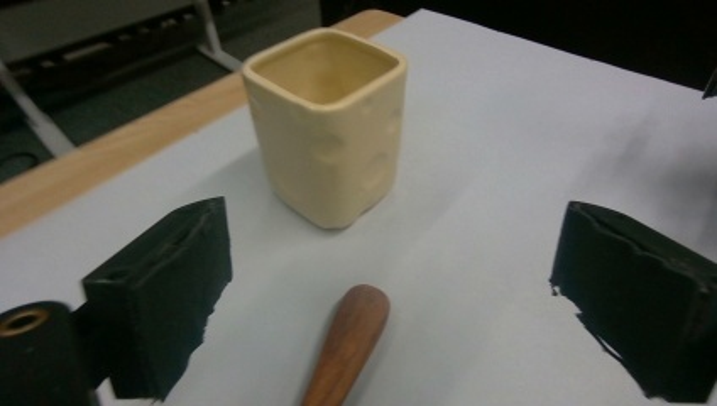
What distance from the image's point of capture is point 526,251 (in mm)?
268

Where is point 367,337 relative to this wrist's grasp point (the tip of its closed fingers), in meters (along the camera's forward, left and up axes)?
(0.095, 0.004, -0.069)

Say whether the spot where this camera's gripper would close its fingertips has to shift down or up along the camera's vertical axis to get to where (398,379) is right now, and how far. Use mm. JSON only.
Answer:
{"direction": "down", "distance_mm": 94}

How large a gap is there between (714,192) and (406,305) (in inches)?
11.26

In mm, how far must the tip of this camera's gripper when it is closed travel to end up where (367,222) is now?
173

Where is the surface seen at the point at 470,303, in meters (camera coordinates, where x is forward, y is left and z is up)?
(0.240, -0.074, -0.066)

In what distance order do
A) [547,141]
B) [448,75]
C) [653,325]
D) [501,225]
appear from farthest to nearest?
[448,75] → [547,141] → [501,225] → [653,325]

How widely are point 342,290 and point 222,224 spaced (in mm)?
170

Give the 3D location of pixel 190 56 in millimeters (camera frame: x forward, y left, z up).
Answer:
(1723, 795, 693)

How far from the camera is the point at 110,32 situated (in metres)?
1.426

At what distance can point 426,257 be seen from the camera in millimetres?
264

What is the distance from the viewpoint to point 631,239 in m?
0.071

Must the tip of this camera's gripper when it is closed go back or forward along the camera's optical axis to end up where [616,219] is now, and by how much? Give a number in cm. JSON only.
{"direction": "back", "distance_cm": 3.5}

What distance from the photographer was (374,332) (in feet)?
0.693

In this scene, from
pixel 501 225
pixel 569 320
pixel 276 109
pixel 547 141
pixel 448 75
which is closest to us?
pixel 276 109

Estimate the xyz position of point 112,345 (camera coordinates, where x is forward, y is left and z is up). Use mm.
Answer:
(61, 41, -24)

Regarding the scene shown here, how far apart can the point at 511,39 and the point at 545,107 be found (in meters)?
0.159

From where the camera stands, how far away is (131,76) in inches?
62.93

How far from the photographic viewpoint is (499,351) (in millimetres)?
220

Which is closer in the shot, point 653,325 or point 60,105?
point 653,325

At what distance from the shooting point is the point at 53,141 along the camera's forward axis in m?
1.241

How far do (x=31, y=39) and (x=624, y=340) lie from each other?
177.0cm

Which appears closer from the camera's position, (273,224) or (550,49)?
(273,224)

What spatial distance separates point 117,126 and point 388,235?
4.767 feet

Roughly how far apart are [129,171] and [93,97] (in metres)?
1.510

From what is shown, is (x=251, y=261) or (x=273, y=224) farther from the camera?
(x=273, y=224)

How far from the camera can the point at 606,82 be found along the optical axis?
16.64 inches
